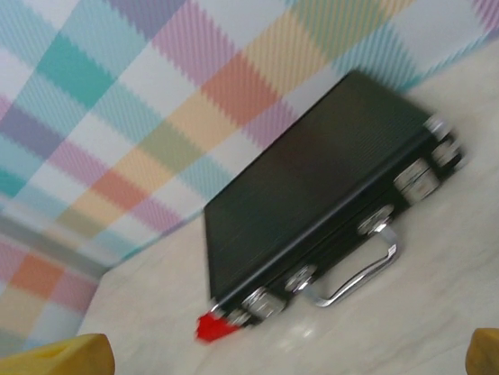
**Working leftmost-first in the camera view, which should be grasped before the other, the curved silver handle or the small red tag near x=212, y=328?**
the small red tag

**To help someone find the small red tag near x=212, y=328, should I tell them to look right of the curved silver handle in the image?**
no

